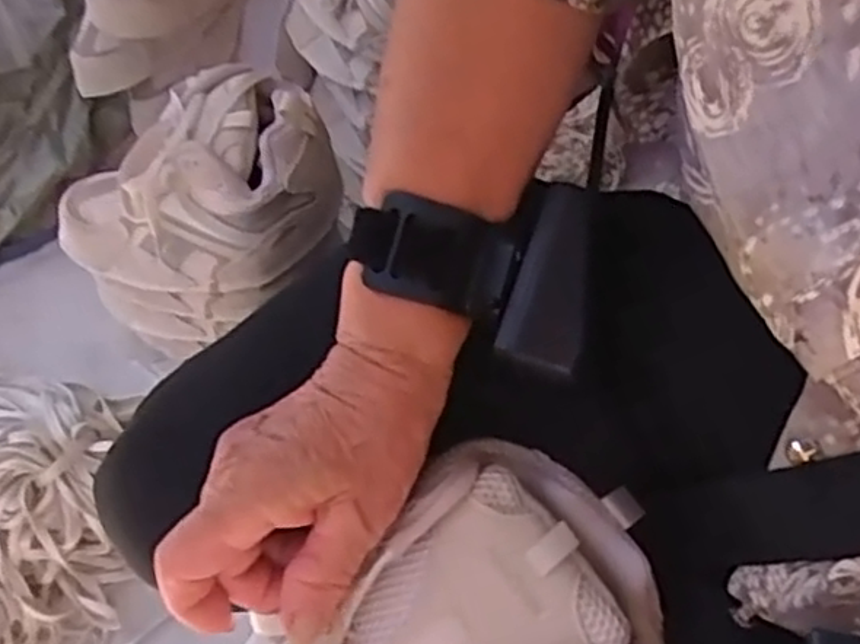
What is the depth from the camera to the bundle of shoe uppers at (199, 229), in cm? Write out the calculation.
Opposite edges: (103, 303), (312, 103)
True size across the line of sight: about 19.9 cm
Size in the image = sqrt((312 - 103)^2 + (303 - 103)^2) = 289 px
Focal length: about 880 px
Depth = focal length * true size / size in the image = 880 * 19.9 / 289 = 60.6 cm
